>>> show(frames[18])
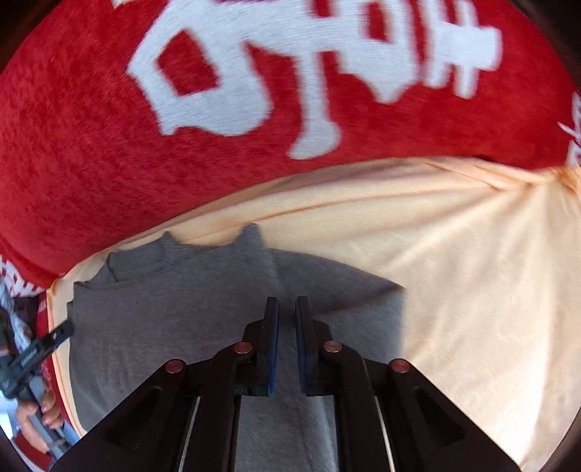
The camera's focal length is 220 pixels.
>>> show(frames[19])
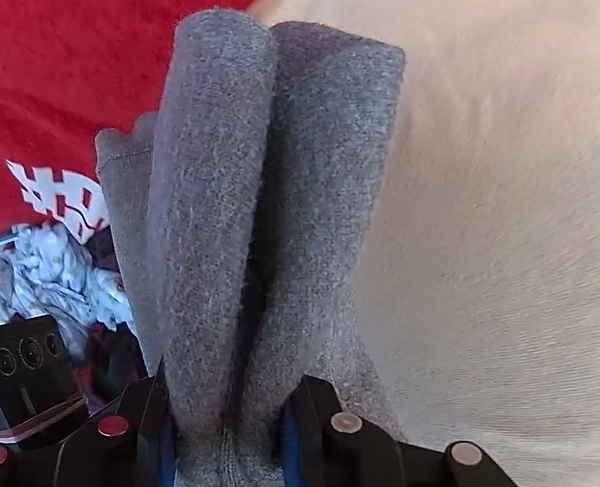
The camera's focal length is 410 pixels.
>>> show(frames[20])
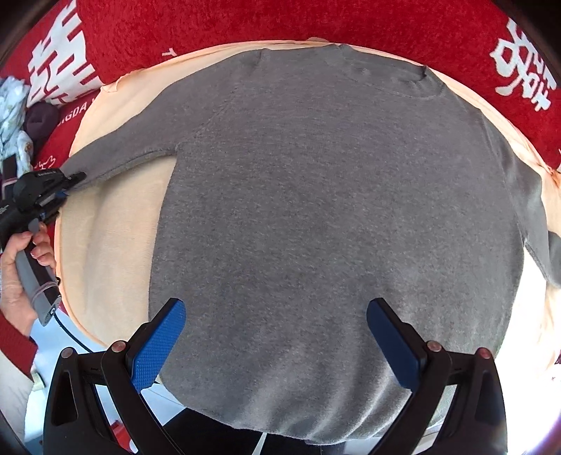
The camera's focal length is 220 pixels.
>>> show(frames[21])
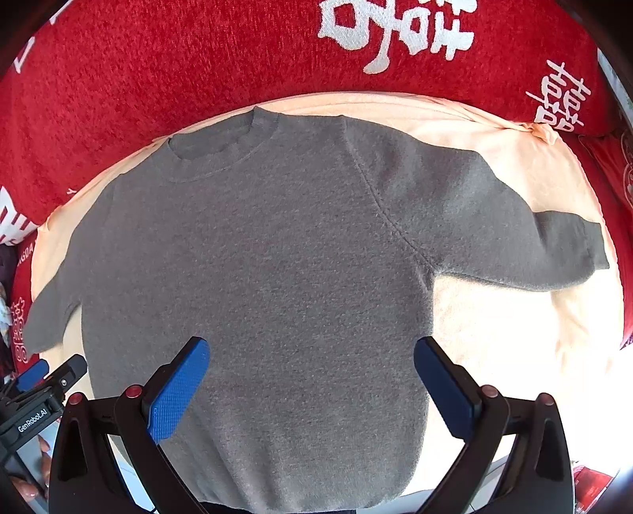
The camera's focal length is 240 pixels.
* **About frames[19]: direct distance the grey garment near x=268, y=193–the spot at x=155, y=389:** 2.2 inches
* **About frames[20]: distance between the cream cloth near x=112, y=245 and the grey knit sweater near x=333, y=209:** 10.9 inches
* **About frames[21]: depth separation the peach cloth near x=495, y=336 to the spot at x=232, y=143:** 2.6 inches
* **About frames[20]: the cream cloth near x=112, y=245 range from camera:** 9.1 inches
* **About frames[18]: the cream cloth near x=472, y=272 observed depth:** 5.3 inches
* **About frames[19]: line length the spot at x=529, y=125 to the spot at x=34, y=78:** 16.7 inches
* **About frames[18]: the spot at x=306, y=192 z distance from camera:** 6.9 inches
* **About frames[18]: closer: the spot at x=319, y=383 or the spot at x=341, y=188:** The spot at x=319, y=383
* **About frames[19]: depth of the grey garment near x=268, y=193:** 3.6 inches
